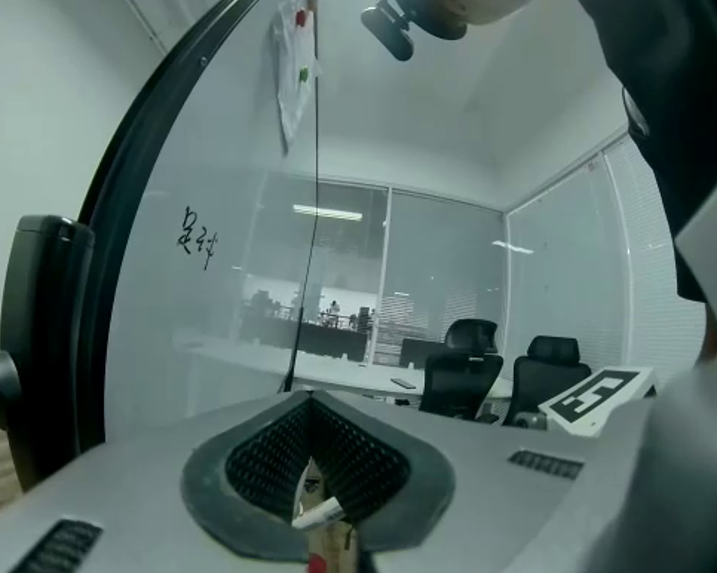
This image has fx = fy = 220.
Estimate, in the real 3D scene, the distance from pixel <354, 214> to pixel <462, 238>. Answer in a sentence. Taking depth into account, pixel <354, 214> and pixel <462, 238> are 1.08 m apart.
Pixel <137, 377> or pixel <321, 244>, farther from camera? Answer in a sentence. Checking pixel <137, 377> against pixel <321, 244>, the farther from the camera turns out to be pixel <321, 244>.
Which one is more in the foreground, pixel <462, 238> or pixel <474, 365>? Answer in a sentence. Of pixel <474, 365> and pixel <462, 238>, the one nearer the lens is pixel <474, 365>.
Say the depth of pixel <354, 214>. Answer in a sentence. The camera is separated from pixel <354, 214> by 2.04 m.
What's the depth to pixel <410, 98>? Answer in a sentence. The distance between the lens and pixel <410, 98> is 2.20 m.
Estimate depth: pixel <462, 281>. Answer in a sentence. The camera's distance to pixel <462, 281> comes out to 2.11 m.
